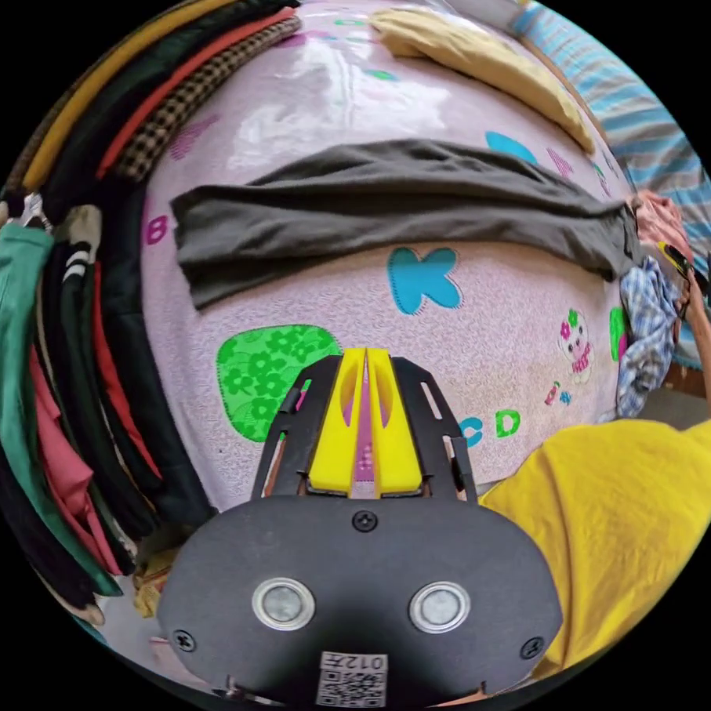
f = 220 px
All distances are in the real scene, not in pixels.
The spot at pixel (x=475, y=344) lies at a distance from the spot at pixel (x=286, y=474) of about 0.257 meters.
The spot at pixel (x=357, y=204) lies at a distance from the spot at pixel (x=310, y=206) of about 0.051 meters.
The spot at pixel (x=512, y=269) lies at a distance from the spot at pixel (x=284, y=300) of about 0.296 meters.
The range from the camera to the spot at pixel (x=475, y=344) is 0.248 meters.
